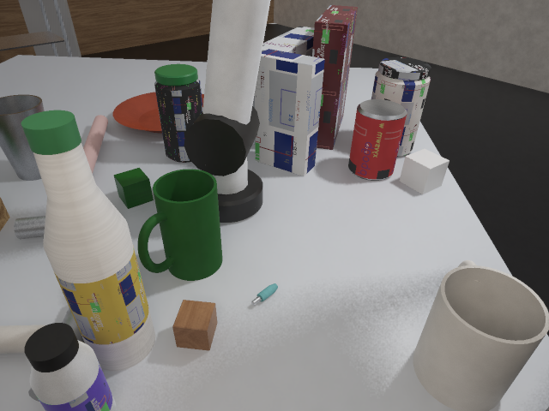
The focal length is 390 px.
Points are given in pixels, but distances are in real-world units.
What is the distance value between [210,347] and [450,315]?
21.7 centimetres

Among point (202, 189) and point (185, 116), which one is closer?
point (202, 189)

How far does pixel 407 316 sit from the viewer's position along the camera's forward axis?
414mm

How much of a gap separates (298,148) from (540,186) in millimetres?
1689

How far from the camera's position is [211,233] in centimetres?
42.4

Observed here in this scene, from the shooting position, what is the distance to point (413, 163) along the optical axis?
1.956 ft

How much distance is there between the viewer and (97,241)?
0.279 m

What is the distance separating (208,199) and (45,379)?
20.2cm

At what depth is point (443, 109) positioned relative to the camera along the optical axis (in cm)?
254.5

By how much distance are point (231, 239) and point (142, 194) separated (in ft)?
0.499

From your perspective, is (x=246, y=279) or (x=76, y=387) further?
(x=246, y=279)

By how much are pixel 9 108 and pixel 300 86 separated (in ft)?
1.446

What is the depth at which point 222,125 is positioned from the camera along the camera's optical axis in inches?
17.92

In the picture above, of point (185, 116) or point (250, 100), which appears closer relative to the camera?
point (250, 100)

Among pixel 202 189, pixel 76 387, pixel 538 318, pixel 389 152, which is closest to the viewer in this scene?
pixel 76 387

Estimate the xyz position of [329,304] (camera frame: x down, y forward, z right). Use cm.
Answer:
(10.7, 42.5, 6.0)

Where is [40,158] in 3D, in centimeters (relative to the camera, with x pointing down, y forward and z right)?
(-2.9, 24.7, -14.7)

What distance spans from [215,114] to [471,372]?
1.184 feet

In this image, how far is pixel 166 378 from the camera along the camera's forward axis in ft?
1.158

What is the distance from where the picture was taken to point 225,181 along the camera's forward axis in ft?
1.693

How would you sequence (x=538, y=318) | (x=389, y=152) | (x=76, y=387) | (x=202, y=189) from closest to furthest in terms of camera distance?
(x=76, y=387), (x=538, y=318), (x=202, y=189), (x=389, y=152)

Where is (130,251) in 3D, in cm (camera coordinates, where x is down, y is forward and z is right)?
(3.6, 31.2, -11.4)

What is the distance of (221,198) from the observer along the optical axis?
521mm
